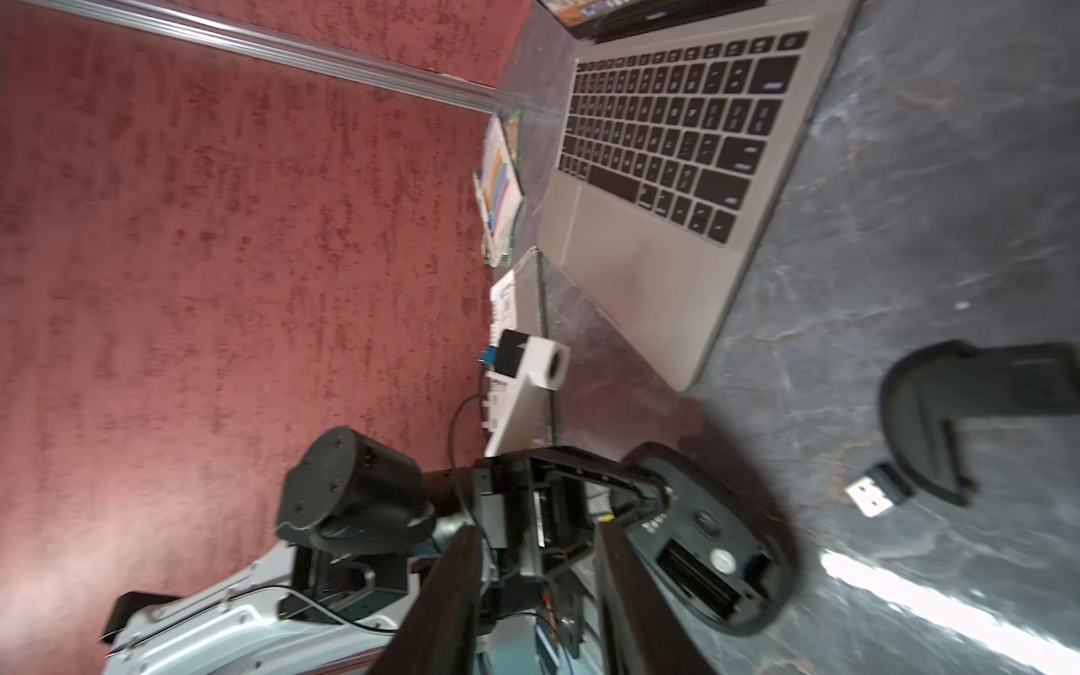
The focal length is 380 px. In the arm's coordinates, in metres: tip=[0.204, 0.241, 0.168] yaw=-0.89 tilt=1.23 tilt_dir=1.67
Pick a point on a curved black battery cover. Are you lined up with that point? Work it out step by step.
Curved black battery cover: pixel (935, 421)
Where the gripper would land if it went straight down: (895, 475)
Gap right in the picture ≈ 0.017 m
Gap up in the picture ≈ 0.024 m
Picture right, in the arm's axes = (cos(yaw), sin(yaw)) = (cos(-0.89), sin(-0.89)) = (0.629, -0.777)
Picture up, in the arm's axes = (-sin(yaw), cos(yaw)) = (0.777, 0.629)
Move = gap right * picture right + gap up * picture up = 0.017 * (0.629, -0.777) + 0.024 * (0.777, 0.629) = (0.029, 0.002) m
Target = tip + move = (0.204, 0.241) + (0.029, 0.002) = (0.233, 0.243) m
Length of the move = sqrt(0.029^2 + 0.002^2) = 0.029 m
Lined up (within 0.02 m)? 0.029 >= 0.02, so no
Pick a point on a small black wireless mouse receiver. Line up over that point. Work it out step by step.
Small black wireless mouse receiver: pixel (877, 497)
Where the gripper would land if it went straight down: (895, 475)
Gap right in the picture ≈ -0.006 m
Gap up in the picture ≈ -0.011 m
Picture right, in the arm's axes = (cos(yaw), sin(yaw)) = (cos(-0.89), sin(-0.89)) = (0.629, -0.777)
Picture up, in the arm's axes = (-sin(yaw), cos(yaw)) = (0.777, 0.629)
Move = gap right * picture right + gap up * picture up = -0.006 * (0.629, -0.777) + (-0.011) * (0.777, 0.629) = (-0.012, -0.002) m
Target = tip + move = (0.204, 0.241) + (-0.012, -0.002) = (0.192, 0.239) m
Length of the move = sqrt((-0.012)^2 + (-0.002)^2) = 0.012 m
Lined up before the move (within 0.02 m)? 0.012 < 0.02, so yes
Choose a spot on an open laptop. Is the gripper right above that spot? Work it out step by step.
Open laptop: pixel (654, 263)
Where the gripper would land if it went straight down: (895, 475)
Gap right in the picture ≈ -0.133 m
Gap up in the picture ≈ 0.113 m
Picture right, in the arm's axes = (cos(yaw), sin(yaw)) = (cos(-0.89), sin(-0.89)) = (0.629, -0.777)
Picture up, in the arm's axes = (-sin(yaw), cos(yaw)) = (0.777, 0.629)
Move = gap right * picture right + gap up * picture up = -0.133 * (0.629, -0.777) + 0.113 * (0.777, 0.629) = (0.004, 0.174) m
Target = tip + move = (0.204, 0.241) + (0.004, 0.174) = (0.208, 0.415) m
Length of the move = sqrt(0.004^2 + 0.174^2) = 0.174 m
Lined up (within 0.02 m)? 0.174 >= 0.02, so no
